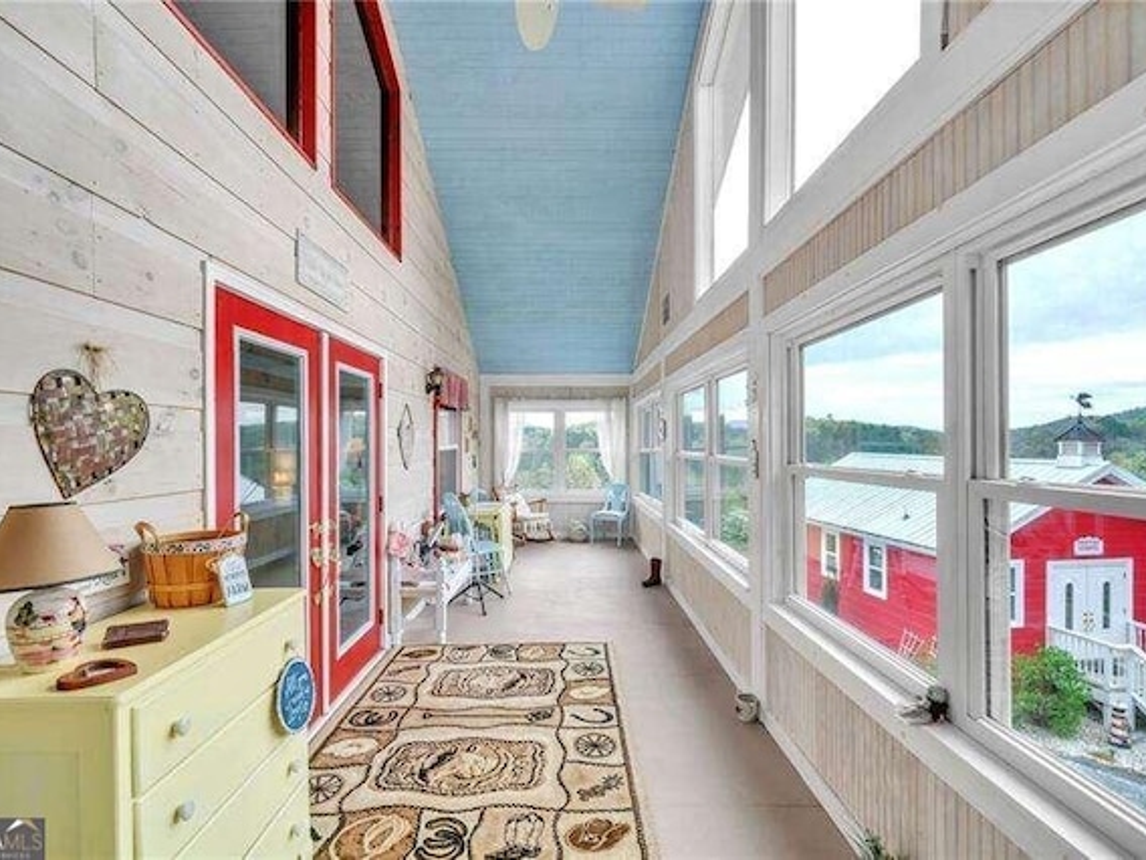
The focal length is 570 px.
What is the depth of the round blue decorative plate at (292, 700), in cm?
149.7
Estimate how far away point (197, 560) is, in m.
1.460
